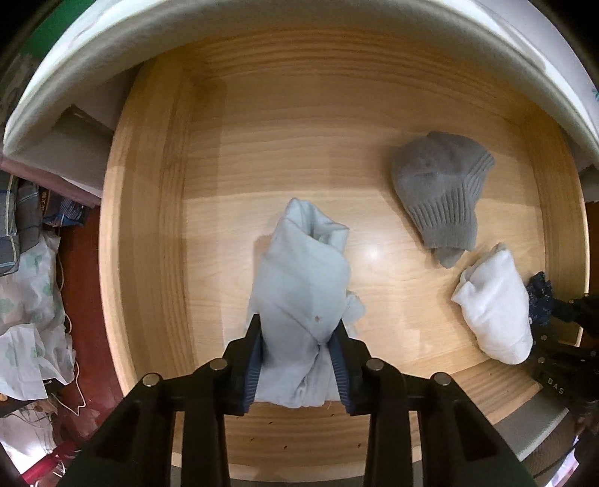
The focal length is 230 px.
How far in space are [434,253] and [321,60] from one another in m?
0.153

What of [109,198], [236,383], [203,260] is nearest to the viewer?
[236,383]

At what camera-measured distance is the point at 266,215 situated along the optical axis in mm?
135

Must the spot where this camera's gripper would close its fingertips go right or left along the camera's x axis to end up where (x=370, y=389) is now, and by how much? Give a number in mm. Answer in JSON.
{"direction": "right", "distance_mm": 26}

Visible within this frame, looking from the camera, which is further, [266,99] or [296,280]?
[266,99]

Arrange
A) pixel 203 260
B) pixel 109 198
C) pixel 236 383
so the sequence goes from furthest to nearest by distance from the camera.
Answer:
pixel 203 260, pixel 109 198, pixel 236 383

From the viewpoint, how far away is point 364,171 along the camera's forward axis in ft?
0.444

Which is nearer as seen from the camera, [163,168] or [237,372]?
[237,372]

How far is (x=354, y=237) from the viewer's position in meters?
0.135

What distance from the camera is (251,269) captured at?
0.134 meters

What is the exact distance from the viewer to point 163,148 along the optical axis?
0.134 metres

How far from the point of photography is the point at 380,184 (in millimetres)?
135

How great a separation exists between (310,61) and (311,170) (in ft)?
0.269

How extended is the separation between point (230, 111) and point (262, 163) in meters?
0.051

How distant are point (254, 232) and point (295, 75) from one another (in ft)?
0.392

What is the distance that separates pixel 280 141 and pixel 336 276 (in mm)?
93

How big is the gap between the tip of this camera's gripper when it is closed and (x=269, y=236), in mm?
49

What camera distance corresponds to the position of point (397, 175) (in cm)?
13.1

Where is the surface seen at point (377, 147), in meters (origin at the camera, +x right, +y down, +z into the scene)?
(0.055, -0.074, 0.135)

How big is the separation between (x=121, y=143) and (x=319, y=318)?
0.483 feet

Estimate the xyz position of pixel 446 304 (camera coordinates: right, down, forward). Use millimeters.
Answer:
(108, 34, 138)

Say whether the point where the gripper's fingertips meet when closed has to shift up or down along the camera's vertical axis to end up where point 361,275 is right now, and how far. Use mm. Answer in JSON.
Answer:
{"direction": "up", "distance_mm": 24}

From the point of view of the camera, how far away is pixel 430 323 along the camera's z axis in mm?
137

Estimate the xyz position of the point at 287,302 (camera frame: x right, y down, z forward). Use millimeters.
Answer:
(-4, 20, 104)

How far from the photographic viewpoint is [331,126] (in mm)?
135

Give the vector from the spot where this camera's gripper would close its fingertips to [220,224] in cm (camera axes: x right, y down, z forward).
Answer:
(-4.6, -5.5, 0.4)

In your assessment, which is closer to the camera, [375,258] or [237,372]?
[237,372]
